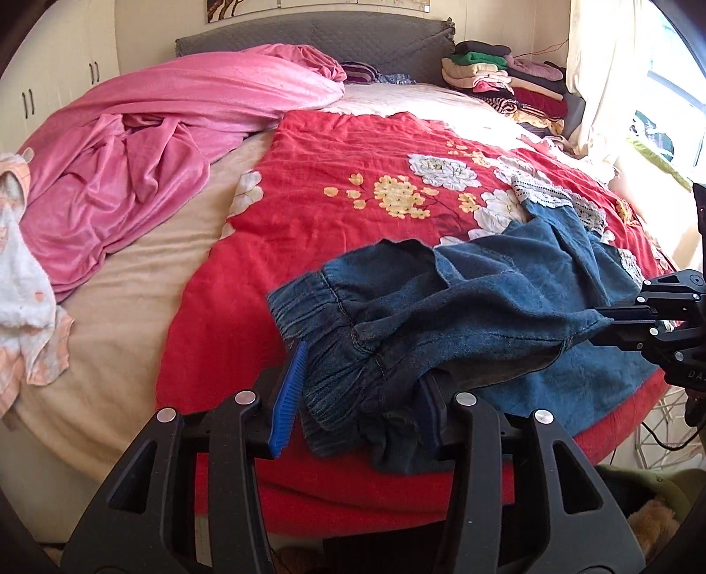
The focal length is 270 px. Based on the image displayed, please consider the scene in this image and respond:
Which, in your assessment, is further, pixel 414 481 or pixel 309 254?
pixel 309 254

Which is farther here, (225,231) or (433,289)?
(225,231)

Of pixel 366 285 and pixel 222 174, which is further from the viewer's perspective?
pixel 222 174

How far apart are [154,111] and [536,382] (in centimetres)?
63.9

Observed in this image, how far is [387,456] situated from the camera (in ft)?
0.439

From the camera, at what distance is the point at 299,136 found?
1.688 ft

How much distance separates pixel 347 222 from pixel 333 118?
0.440 metres

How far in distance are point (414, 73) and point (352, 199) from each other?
2005mm

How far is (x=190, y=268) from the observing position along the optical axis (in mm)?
260

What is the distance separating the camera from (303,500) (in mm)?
124

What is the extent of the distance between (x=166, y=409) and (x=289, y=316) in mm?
91

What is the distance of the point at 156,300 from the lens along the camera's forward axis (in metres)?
0.223

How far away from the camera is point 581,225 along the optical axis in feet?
0.869

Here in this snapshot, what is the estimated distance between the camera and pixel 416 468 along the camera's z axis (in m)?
0.131

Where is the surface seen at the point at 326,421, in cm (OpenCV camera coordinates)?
(-1.3, 7.0, 12.2)

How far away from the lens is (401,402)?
0.097 m

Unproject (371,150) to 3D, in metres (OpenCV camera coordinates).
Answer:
(0.035, -0.237, 0.452)
